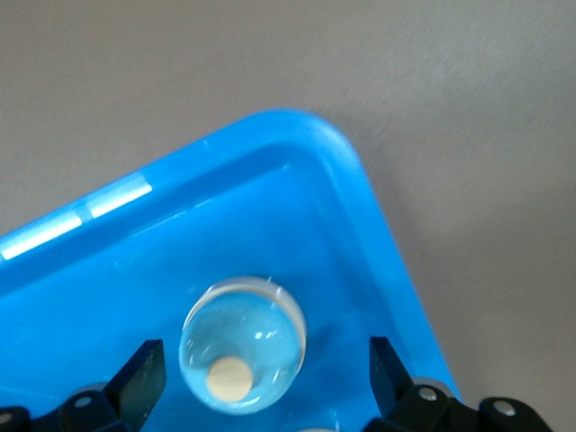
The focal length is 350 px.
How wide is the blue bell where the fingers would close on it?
Somewhere near 6.2 cm.
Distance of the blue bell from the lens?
I'd estimate 15.8 cm.
